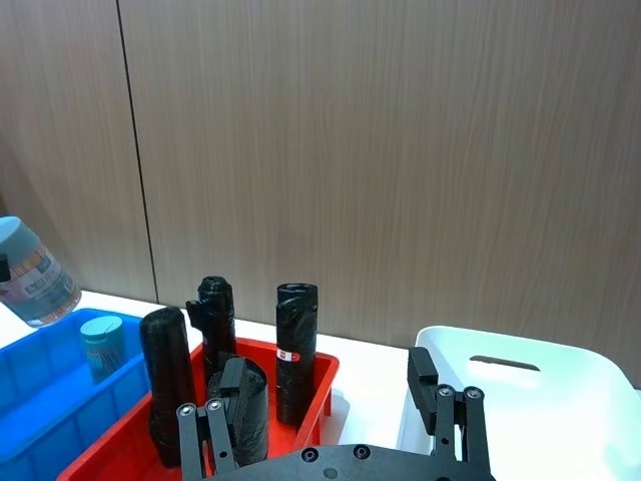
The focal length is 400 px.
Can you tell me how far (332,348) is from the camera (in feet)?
2.05

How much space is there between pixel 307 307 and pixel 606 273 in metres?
0.39

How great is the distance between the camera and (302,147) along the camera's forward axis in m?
0.57

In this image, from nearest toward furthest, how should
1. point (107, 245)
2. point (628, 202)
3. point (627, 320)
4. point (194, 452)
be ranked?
point (194, 452), point (628, 202), point (627, 320), point (107, 245)

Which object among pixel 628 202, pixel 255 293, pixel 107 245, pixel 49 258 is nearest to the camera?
pixel 49 258

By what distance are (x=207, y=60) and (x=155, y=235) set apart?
313mm

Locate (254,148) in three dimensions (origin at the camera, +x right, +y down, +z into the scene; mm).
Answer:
(-97, -140, 599)

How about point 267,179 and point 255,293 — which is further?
point 255,293

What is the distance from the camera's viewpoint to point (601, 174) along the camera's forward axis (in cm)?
47.0

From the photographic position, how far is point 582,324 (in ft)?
1.73

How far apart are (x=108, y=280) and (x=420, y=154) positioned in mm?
629

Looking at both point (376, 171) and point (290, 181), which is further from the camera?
point (290, 181)

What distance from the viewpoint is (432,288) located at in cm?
57.9

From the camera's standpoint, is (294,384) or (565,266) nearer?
(294,384)

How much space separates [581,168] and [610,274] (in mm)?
143

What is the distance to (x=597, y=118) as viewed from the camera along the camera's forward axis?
454 millimetres

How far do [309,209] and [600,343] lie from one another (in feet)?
1.45

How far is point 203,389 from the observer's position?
0.48 meters

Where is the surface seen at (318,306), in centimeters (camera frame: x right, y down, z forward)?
(0.1, 10.7, 64.7)

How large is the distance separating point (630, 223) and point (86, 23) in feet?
2.70

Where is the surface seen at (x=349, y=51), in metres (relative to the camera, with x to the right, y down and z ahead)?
(0.040, -0.250, 0.517)

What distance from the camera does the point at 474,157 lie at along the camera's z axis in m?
0.51

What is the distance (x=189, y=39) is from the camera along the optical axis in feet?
1.90
